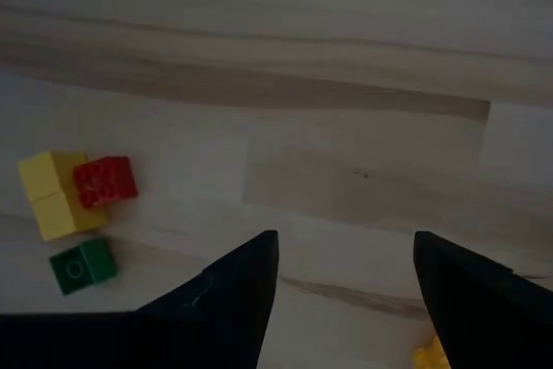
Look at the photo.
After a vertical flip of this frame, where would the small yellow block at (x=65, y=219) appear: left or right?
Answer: left
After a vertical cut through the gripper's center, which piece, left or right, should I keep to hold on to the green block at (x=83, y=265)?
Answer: left
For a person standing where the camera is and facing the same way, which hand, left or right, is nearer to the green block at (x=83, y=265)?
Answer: left
